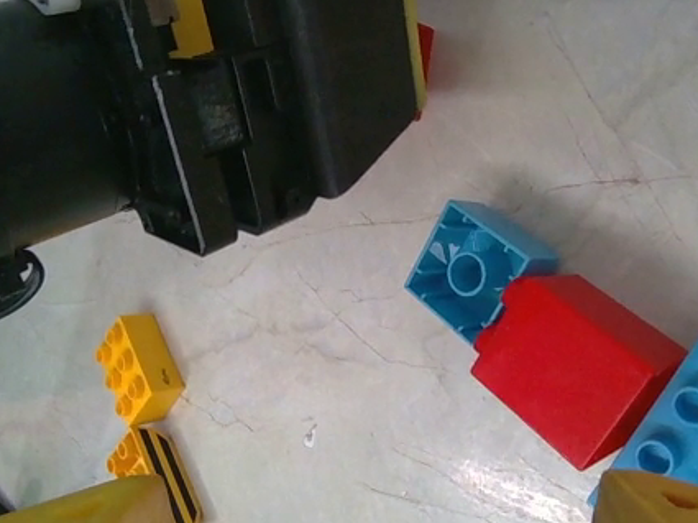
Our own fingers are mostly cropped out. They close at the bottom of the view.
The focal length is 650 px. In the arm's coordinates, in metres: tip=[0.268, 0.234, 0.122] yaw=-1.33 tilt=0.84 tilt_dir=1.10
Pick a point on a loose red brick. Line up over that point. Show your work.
Loose red brick: at (574, 362)
Going straight down, the gripper lands at: (594, 423)
Error right in the image ≈ -0.005 m
Error up in the image ≈ 0.015 m
Image right, in the arm's axes = (cos(yaw), sin(yaw)) = (cos(-1.33), sin(-1.33)) = (0.238, -0.971)
Image up, in the arm's axes = (-sin(yaw), cos(yaw)) = (0.971, 0.238)
Move = error right × image right + error up × image up = -0.005 × (0.238, -0.971) + 0.015 × (0.971, 0.238) = (0.013, 0.008) m
Goal = tip + move = (0.268, 0.234) + (0.013, 0.008) = (0.281, 0.242) m
Length of the move = √(0.013² + 0.008²) = 0.015 m
Lined up already (within 0.02 m)? 0.015 < 0.02, so yes
